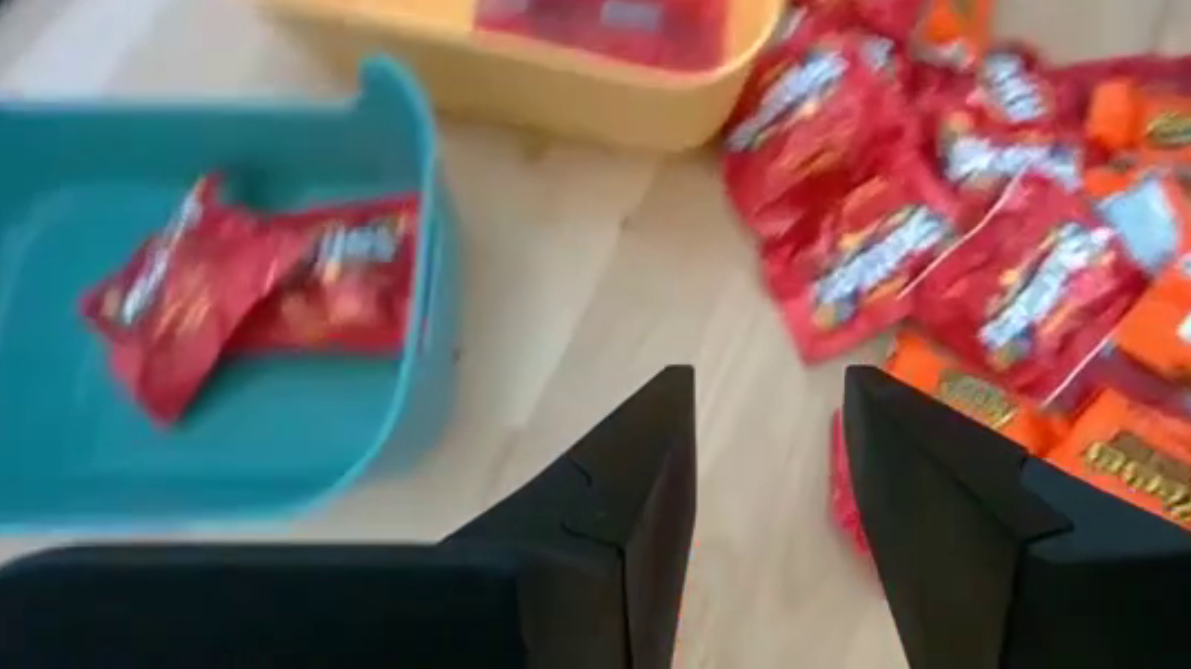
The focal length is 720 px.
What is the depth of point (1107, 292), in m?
0.282
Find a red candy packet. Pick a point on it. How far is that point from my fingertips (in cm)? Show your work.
Where the fingertips would meet: at (773, 405), depth ≈ 11.0 cm
Red candy packet: at (169, 307), depth ≈ 25.9 cm
Forward = object depth - fingertip depth = 25.9 - 11.0 = 14.9 cm
Right of the fingertips ≈ -20.5 cm
Down from the fingertips ≈ -0.9 cm
Straight-line distance = sqrt(forward^2 + right^2 + down^2) = sqrt(14.9^2 + (-20.5)^2 + (-0.9)^2) = 25.4 cm
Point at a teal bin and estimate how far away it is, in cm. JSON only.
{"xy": [303, 418], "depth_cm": 26.9}
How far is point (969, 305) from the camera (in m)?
0.277
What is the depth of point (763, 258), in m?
0.296
